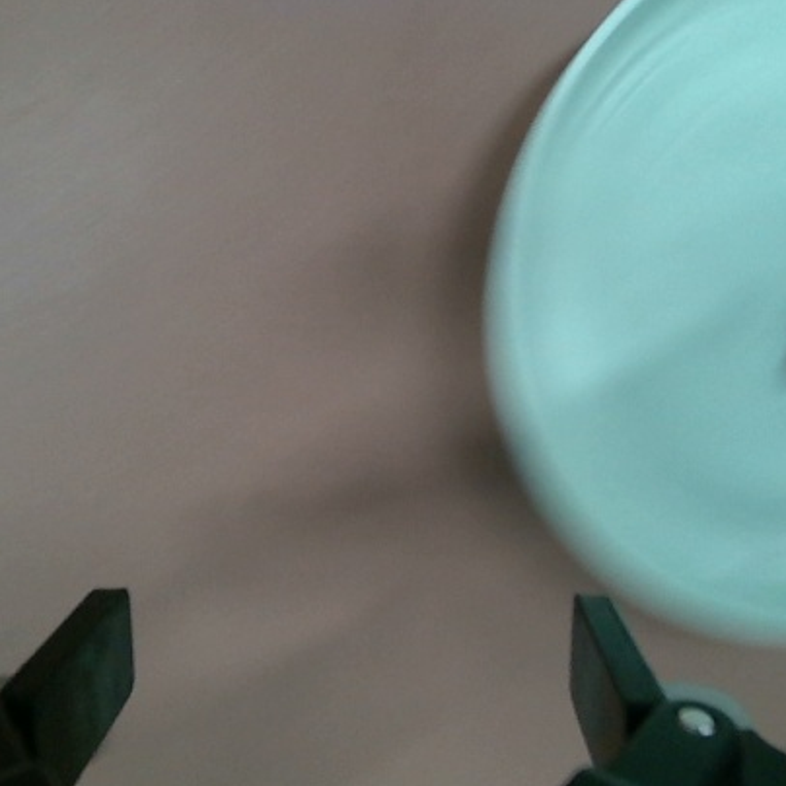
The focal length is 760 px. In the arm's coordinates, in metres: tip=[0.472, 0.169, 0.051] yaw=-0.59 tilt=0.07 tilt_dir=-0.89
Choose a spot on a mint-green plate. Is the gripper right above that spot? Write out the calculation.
Mint-green plate: pixel (672, 246)
Going straight down, the gripper lands at: (354, 514)
Gap right in the picture: about 0.089 m
Gap up in the picture: about 0.078 m
Picture right, in the arm's axes = (cos(yaw), sin(yaw)) = (cos(-0.59), sin(-0.59)) = (0.831, -0.556)
Picture up, in the arm's axes = (-sin(yaw), cos(yaw)) = (0.556, 0.831)
Move = gap right * picture right + gap up * picture up = 0.089 * (0.831, -0.556) + 0.078 * (0.556, 0.831) = (0.117, 0.015) m
Goal = tip + move = (0.472, 0.169) + (0.117, 0.015) = (0.589, 0.184) m
Distance to move = sqrt(0.117^2 + 0.015^2) = 0.118 m
Lined up (within 0.02 m)? 0.118 >= 0.02, so no
